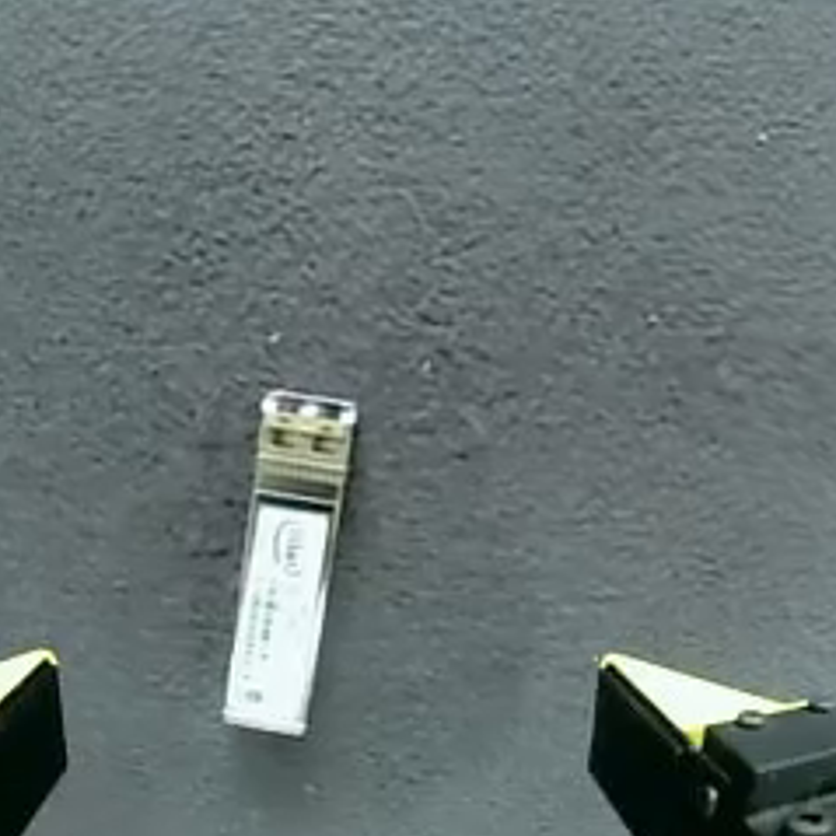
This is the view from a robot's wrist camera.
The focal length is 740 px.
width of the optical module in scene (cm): 1.4
